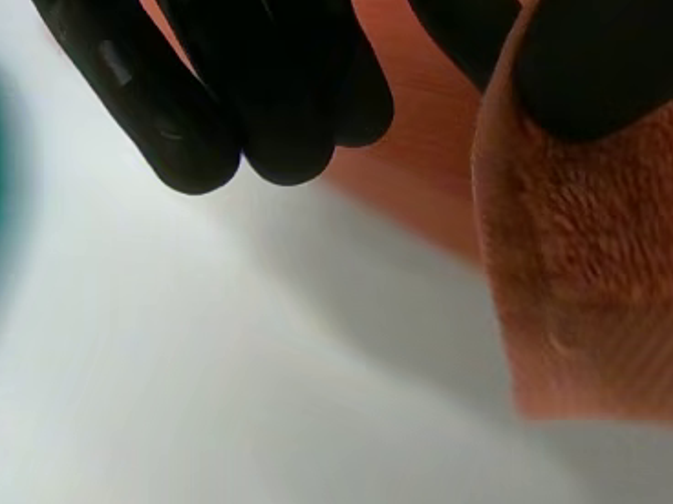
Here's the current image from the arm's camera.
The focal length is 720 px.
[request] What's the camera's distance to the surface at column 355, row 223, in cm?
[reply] approximately 21.5 centimetres
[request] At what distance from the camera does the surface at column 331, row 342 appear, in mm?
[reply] approximately 210 millimetres
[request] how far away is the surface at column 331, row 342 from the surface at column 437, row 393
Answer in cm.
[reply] approximately 3.5 centimetres
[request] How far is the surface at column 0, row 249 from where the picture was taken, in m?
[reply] approximately 0.290 metres
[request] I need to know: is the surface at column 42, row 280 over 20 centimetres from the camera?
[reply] yes
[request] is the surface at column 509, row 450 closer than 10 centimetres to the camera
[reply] no
